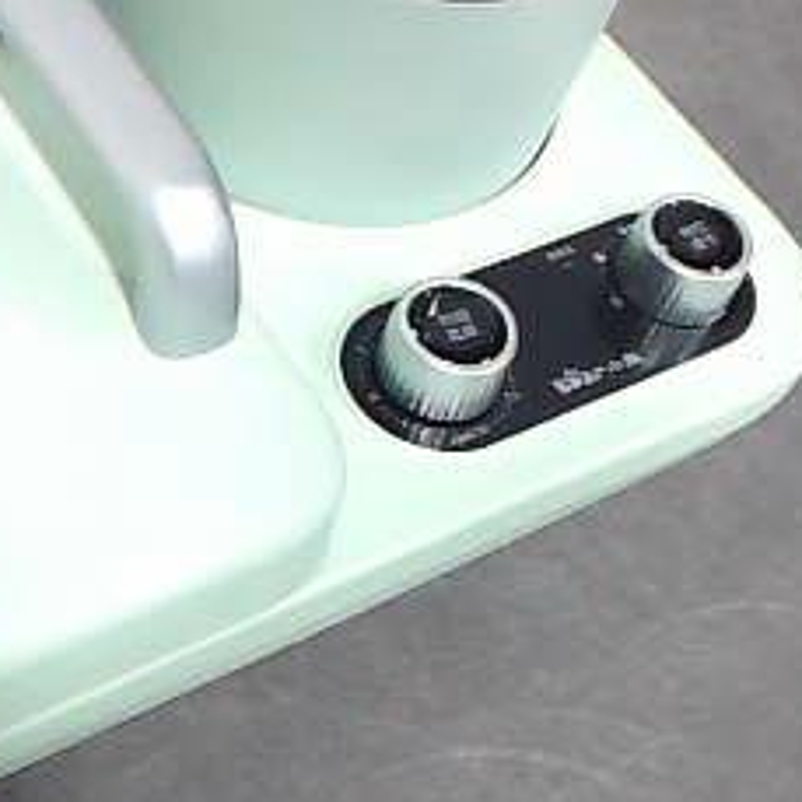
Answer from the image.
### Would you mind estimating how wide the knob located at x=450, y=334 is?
3.1 centimetres

